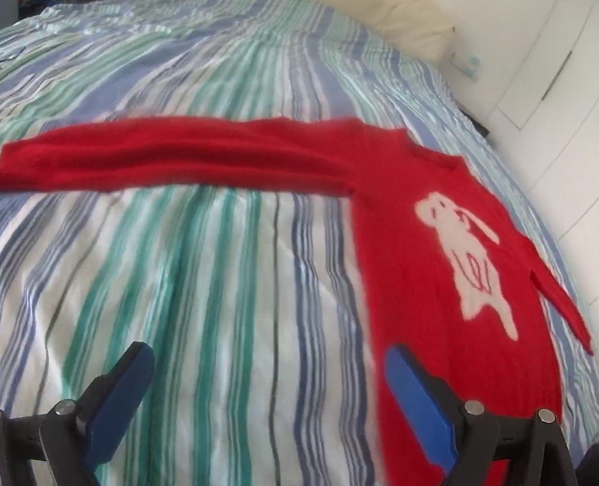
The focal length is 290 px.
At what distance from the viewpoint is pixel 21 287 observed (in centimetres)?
10.2

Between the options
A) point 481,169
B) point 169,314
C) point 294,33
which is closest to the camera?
point 169,314

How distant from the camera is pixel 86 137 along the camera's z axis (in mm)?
187

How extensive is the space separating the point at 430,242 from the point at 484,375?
143mm

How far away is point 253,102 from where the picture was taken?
1.091 feet

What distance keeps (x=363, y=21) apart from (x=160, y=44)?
1.31 m

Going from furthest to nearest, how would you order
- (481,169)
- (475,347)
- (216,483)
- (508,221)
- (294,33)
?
(294,33) > (481,169) > (508,221) > (475,347) > (216,483)

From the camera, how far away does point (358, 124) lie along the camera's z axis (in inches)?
14.81

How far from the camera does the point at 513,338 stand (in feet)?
0.80

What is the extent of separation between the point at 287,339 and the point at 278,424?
0.160 ft

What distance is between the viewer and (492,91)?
1566 millimetres

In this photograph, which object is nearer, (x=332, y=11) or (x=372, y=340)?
(x=372, y=340)

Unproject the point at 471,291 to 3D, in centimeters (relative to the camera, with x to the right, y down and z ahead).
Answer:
(17.7, 4.6, 26.1)

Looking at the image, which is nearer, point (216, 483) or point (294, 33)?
point (216, 483)

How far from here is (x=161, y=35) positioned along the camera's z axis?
17.50 inches

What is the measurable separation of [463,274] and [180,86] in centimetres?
38.5

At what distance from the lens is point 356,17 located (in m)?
1.21

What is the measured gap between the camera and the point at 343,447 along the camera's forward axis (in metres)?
0.13

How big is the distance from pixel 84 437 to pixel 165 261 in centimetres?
12.0

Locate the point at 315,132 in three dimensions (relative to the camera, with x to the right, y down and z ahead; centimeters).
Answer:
(2.1, -12.6, 32.2)

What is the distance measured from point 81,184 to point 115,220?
0.164 ft

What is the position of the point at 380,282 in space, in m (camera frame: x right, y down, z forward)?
(0.062, 0.029, 0.218)

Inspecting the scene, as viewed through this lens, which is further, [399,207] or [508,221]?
[508,221]
